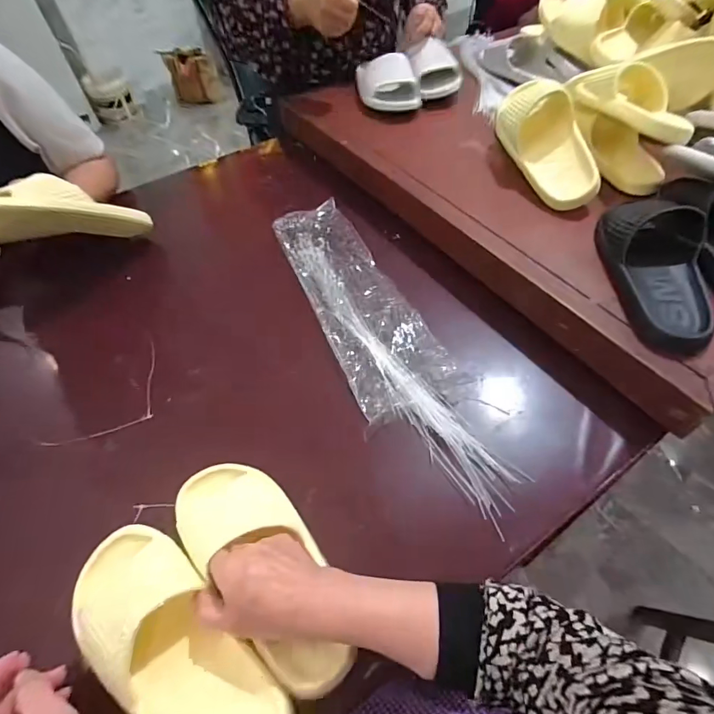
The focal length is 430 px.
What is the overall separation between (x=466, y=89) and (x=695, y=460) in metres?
1.295

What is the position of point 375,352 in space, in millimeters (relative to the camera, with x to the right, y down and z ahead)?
(27, -5, 589)

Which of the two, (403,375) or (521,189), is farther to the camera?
(521,189)

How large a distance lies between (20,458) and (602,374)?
734mm

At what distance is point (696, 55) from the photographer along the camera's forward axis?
28.27 inches

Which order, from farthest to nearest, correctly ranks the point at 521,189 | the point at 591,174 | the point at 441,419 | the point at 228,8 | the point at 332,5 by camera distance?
the point at 228,8, the point at 332,5, the point at 521,189, the point at 591,174, the point at 441,419

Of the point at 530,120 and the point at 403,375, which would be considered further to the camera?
the point at 530,120

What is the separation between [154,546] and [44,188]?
546 millimetres

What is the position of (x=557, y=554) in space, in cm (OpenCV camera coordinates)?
(53.6, 52.8, 110.4)

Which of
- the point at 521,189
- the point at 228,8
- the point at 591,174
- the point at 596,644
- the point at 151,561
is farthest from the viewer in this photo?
the point at 228,8

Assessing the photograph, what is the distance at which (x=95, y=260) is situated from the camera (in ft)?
3.121

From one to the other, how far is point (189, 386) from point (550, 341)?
19.65 inches

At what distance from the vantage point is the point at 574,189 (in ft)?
2.088

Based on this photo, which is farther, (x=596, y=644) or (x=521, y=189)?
(x=521, y=189)

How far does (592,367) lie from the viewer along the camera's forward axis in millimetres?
535

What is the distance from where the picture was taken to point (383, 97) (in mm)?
873

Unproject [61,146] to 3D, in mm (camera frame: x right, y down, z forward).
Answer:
(-548, -390, 823)

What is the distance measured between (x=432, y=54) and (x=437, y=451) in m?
0.851

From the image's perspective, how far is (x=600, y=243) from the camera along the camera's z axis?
1.938 feet

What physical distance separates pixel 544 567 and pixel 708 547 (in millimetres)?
493

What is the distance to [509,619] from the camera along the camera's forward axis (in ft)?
1.086

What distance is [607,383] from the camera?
0.526 meters

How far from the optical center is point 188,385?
583 millimetres
